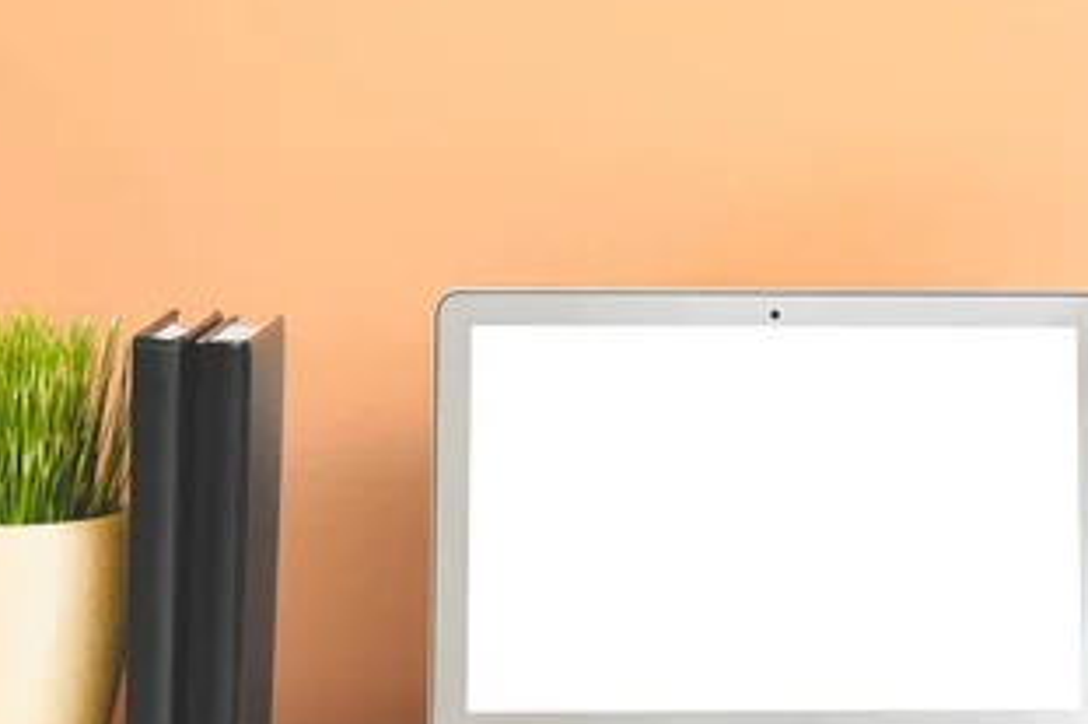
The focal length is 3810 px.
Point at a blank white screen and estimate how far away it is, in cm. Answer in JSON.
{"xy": [774, 515], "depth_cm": 183.5}
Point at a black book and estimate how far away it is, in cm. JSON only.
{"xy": [232, 561], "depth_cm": 174.8}
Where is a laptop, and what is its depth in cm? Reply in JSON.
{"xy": [774, 585], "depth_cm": 183.1}
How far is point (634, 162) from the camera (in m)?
1.935
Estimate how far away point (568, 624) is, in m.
1.820
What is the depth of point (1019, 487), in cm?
184.5
